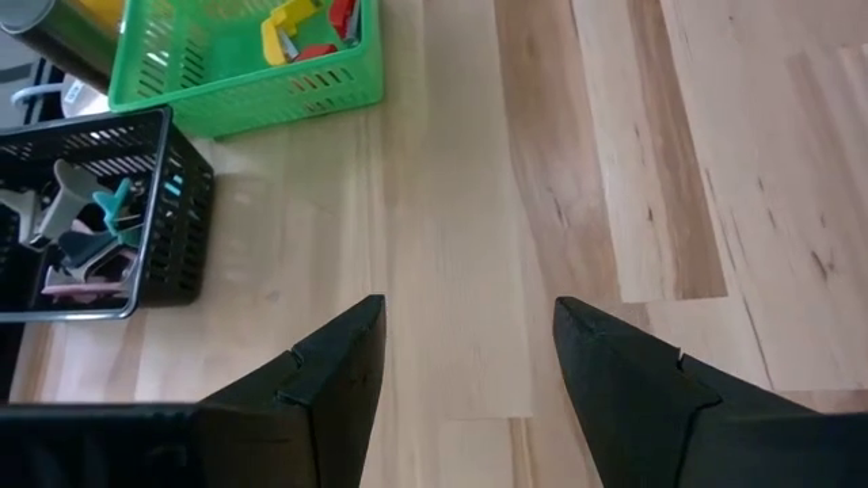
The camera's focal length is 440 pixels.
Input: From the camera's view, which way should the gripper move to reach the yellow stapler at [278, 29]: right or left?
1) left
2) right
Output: 1
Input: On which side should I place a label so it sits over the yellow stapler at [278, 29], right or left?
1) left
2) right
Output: 1
